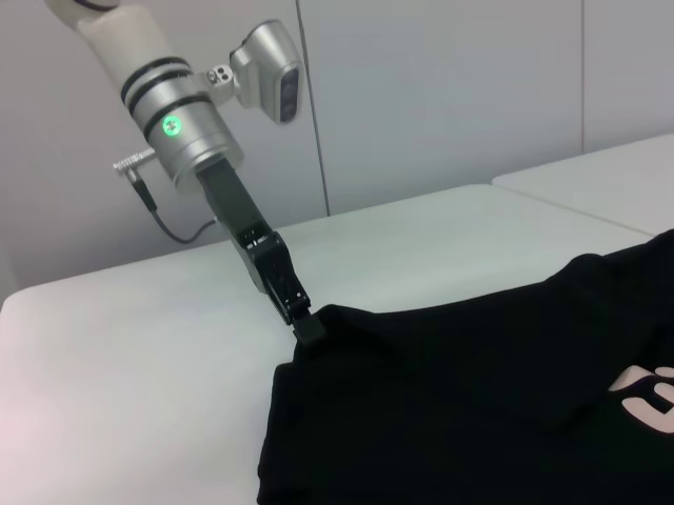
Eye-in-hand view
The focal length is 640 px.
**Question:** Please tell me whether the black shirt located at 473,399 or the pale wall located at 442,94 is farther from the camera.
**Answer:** the pale wall

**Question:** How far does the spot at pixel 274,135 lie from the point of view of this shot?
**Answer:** 79.1 centimetres

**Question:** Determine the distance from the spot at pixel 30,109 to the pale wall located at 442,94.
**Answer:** 49.4 centimetres

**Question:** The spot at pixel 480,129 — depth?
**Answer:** 87.4 centimetres

